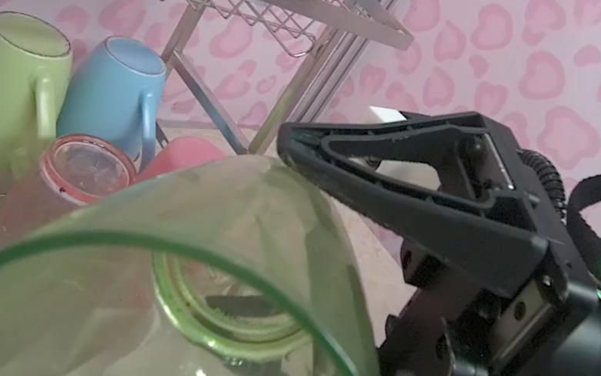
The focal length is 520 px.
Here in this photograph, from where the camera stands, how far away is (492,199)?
0.147m

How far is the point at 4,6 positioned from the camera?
0.536 m

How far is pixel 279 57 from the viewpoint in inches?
33.03

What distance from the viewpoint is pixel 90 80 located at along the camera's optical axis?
47.6 centimetres

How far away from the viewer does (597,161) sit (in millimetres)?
696

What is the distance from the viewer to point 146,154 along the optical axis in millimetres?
488

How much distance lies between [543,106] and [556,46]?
8.7 cm

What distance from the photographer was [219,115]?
51.7 centimetres

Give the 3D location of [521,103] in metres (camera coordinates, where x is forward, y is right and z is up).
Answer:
(0.754, 0.346, 0.123)

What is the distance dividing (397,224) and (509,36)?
72.0 cm

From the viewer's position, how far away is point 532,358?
156 millimetres

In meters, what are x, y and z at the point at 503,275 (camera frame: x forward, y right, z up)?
(0.145, 0.058, -0.023)

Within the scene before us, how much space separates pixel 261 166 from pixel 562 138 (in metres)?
0.701

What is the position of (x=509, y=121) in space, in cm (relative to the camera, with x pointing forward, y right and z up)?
(76.9, 33.1, 9.8)

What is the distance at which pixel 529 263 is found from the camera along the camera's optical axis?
14.1 cm
